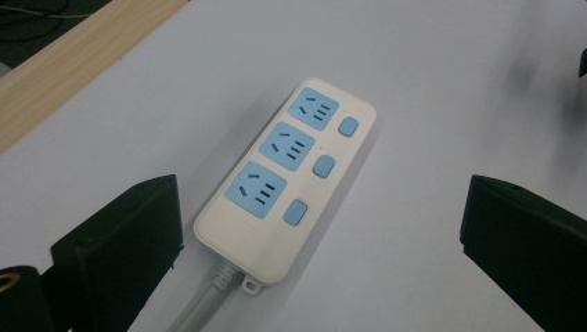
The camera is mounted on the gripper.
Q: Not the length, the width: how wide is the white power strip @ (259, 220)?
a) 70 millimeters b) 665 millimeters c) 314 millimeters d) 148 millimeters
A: a
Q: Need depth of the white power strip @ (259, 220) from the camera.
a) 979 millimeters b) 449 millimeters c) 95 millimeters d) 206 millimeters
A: d
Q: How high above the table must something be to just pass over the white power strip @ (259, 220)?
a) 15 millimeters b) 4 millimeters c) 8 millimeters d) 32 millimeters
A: d
